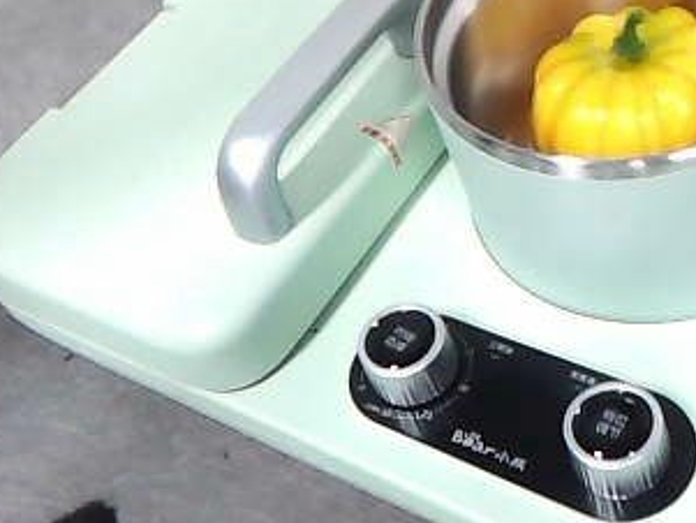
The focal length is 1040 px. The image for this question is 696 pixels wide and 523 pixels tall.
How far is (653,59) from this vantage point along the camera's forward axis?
37.4 centimetres

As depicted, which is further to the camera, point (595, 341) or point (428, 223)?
point (428, 223)

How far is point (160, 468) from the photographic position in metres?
0.466

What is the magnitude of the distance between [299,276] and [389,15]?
0.109 meters

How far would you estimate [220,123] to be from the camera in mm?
459

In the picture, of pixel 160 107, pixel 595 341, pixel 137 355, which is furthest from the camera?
pixel 160 107

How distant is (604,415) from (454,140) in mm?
106

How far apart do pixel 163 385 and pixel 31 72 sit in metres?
0.331

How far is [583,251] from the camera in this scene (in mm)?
345

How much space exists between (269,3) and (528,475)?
26.9 centimetres

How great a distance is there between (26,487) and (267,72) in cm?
21.1

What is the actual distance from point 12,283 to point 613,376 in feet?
0.818

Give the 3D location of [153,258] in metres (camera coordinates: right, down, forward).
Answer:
(-0.074, -0.001, 0.422)

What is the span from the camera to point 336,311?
41.8 cm

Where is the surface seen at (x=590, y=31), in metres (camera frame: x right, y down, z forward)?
(0.094, -0.090, 0.399)

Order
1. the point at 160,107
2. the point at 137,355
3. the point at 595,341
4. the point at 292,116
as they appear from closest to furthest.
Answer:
the point at 595,341, the point at 292,116, the point at 137,355, the point at 160,107

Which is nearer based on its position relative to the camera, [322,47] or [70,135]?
[322,47]

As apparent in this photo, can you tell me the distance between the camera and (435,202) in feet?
1.442

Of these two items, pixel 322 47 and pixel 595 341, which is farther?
pixel 322 47

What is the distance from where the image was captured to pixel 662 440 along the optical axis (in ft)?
1.054

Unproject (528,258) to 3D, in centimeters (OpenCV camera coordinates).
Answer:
(6.5, -0.1, 37.3)

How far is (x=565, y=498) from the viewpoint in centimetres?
33.3

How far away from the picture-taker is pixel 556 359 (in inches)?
14.42
